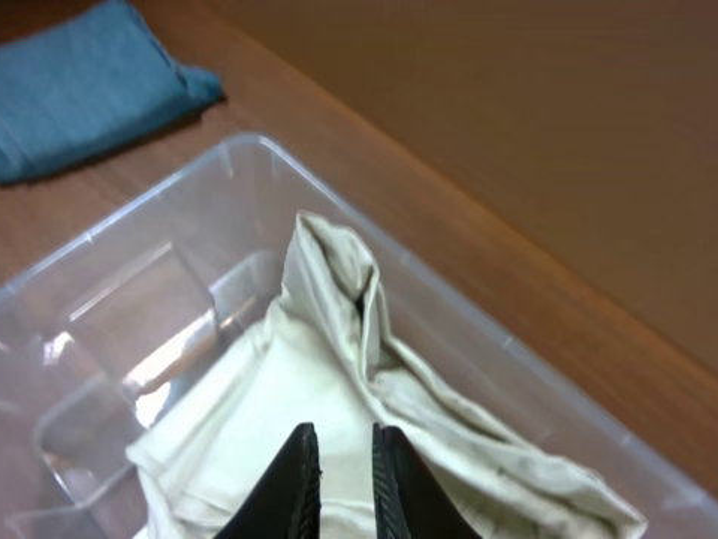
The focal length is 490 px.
(1) So how far away from us is the cream cloth at x=287, y=375 in this picture, in centimetres? Return JSON.
Solution: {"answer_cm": 35.6}
(2) What depth would a depth sensor at the camera report for the spot at pixel x=702, y=310, in centimetres? Return JSON.
Solution: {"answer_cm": 40.1}
(3) In three-dimensional space, how far apart are the cream cloth at x=287, y=375 and the spot at pixel x=591, y=274, in centimetres? Return JSON.
Solution: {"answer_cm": 30.4}
(4) Please report the distance between the lens and the spot at pixel x=159, y=366. Answer in centimetres. Return JSON.
Solution: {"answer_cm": 39.4}
(5) From the spot at pixel x=159, y=366, how far is the spot at pixel x=27, y=334, in centimetres? Return JSON.
Solution: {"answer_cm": 11.4}
(6) How far into the scene is the spot at pixel x=27, y=334, counting from the camera, in centimetres? Return JSON.
Solution: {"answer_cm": 29.5}
(7) distance from camera to the spot at pixel x=527, y=416, in centimetres? Return JSON.
Solution: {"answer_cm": 31.0}
(8) Estimate the camera's range to the spot at pixel x=591, y=274. Answer in centimetres. Return JSON.
Solution: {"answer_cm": 46.4}
